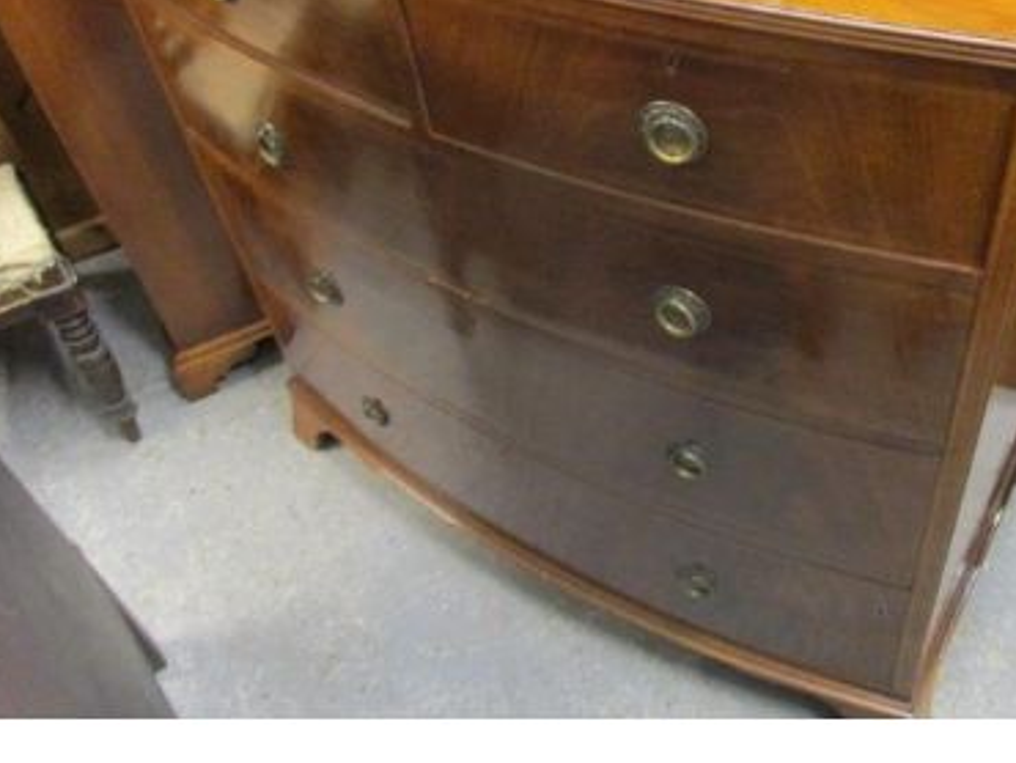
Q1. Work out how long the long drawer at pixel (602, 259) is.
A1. 0.9 m

